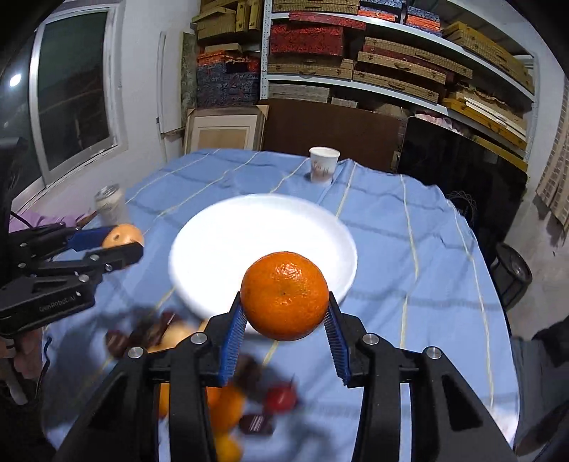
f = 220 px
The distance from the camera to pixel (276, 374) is 19.6 centimeters.
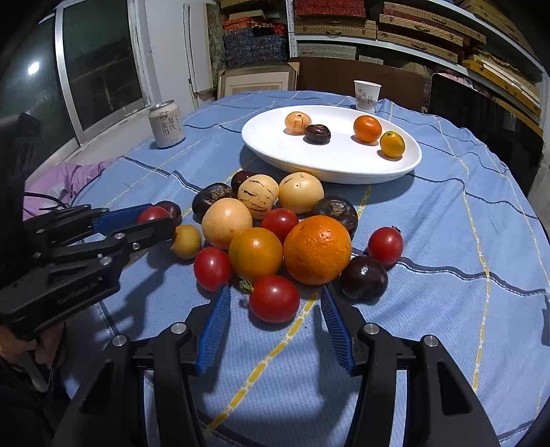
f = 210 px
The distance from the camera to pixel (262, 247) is 13.4 centimeters.
